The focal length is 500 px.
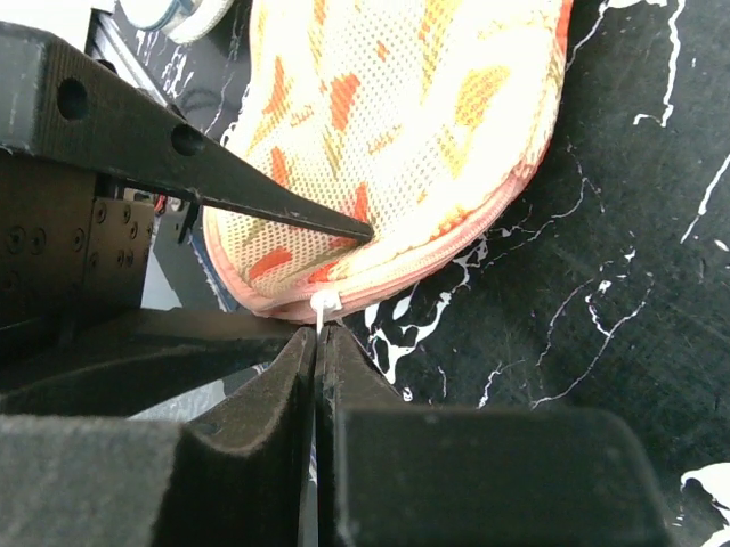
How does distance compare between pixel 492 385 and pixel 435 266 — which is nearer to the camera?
pixel 435 266

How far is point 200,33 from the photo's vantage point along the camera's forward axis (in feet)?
1.189

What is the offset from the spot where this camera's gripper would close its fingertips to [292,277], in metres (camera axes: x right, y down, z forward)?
(-0.016, -0.017, 0.055)

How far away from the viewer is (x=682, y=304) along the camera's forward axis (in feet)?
0.525

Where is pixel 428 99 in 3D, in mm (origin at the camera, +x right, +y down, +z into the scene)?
(22, -60, 171)

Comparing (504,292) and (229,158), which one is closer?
(229,158)

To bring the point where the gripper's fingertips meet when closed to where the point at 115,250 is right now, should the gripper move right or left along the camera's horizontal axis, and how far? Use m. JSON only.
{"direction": "left", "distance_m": 0.064}

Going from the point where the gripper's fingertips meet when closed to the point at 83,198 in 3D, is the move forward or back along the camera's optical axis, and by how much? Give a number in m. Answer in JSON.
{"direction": "back", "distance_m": 0.021}

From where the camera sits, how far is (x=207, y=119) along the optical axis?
40.2cm

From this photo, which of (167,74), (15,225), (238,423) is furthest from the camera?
(167,74)

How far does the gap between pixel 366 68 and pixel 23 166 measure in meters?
0.120

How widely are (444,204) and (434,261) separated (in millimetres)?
17

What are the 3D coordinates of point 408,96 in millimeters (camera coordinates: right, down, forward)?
(15, -63, 177)

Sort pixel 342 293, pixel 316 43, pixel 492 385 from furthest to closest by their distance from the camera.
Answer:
pixel 492 385, pixel 316 43, pixel 342 293

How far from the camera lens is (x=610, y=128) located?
0.581 ft

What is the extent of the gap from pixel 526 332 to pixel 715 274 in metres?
0.066

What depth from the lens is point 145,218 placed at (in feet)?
0.560

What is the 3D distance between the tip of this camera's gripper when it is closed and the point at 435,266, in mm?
41

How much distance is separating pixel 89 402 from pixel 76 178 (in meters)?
0.056

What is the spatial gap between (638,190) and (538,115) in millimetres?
52

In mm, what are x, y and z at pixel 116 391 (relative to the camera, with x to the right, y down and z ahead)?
(-63, 30, 121)

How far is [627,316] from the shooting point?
0.563 ft

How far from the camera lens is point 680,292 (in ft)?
0.527

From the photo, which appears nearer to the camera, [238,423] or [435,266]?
[238,423]

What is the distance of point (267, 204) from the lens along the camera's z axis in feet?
0.477

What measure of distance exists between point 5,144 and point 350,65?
0.126 m

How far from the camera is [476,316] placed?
8.46 inches
